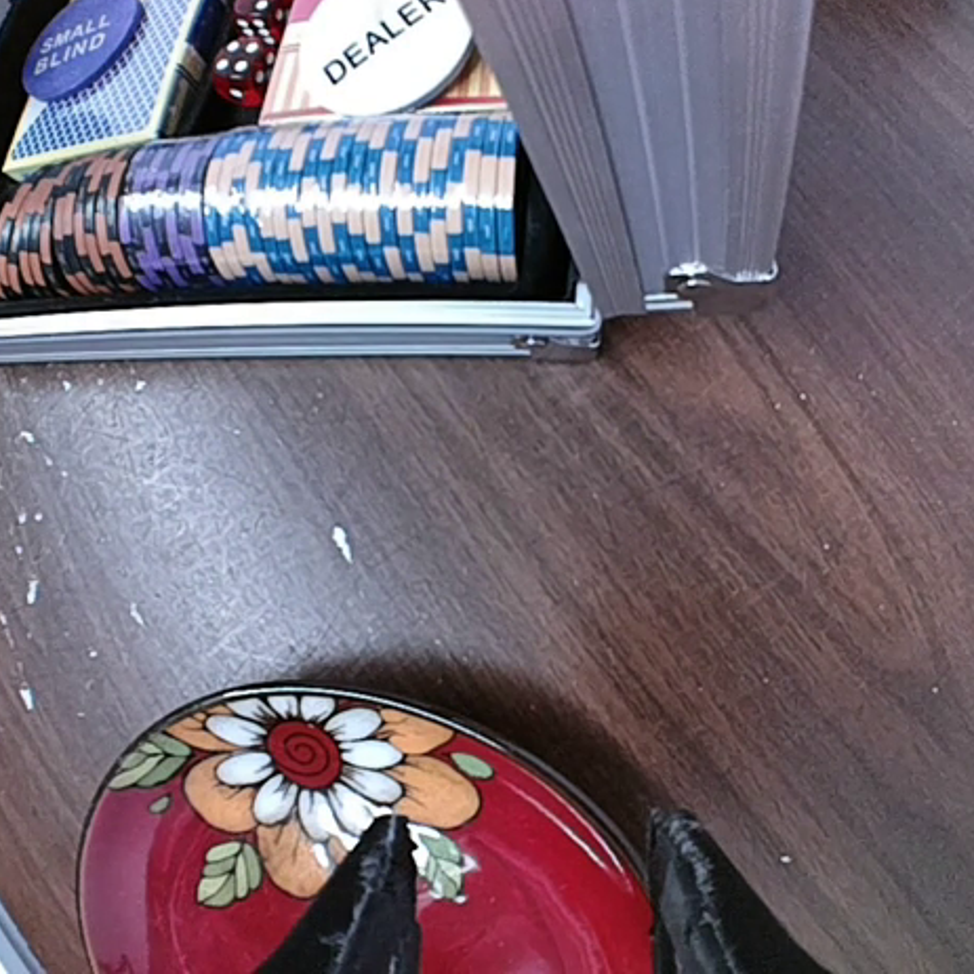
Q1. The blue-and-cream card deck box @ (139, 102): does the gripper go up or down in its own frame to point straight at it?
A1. up

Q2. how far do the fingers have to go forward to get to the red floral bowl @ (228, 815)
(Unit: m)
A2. 0.043 m

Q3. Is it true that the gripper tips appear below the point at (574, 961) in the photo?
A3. no

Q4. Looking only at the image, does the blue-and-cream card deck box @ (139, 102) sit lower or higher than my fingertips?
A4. higher

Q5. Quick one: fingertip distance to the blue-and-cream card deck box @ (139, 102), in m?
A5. 0.205 m

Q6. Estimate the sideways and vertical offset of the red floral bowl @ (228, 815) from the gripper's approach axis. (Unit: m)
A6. left by 0.075 m, down by 0.055 m

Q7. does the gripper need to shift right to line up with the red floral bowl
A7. no

